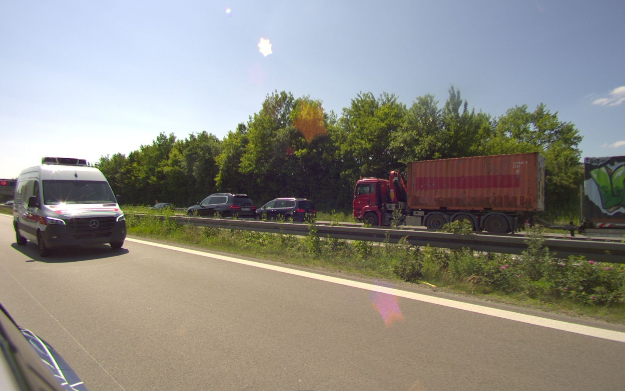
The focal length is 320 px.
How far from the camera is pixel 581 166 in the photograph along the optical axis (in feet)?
43.6

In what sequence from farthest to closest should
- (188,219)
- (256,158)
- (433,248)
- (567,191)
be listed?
1. (256,158)
2. (567,191)
3. (188,219)
4. (433,248)

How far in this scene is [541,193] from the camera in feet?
46.4

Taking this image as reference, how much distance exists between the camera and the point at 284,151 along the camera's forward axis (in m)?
39.0

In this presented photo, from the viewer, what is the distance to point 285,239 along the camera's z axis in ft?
34.8

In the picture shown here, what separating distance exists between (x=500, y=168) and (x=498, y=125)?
19.8m

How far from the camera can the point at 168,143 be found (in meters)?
64.4

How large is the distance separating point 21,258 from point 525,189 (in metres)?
18.4

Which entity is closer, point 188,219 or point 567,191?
point 188,219

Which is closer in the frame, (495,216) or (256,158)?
(495,216)

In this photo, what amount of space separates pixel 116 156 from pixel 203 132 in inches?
1414

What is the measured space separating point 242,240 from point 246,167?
3247 centimetres

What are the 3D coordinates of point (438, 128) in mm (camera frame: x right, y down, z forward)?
(11907, -5783, 29537)

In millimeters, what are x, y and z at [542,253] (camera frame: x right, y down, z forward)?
(3744, 908, 5175)

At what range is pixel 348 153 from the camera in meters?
34.8

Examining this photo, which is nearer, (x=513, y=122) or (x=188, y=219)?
(x=188, y=219)

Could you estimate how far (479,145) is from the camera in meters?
27.6

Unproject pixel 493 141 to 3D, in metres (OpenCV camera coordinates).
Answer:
(18.45, -5.13, 32.33)

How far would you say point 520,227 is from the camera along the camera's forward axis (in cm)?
1456

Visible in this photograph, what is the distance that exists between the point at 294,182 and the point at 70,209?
101ft

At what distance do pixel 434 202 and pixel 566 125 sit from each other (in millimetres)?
22484

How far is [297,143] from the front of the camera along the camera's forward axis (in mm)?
40214

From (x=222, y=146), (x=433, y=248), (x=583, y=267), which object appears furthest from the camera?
(x=222, y=146)
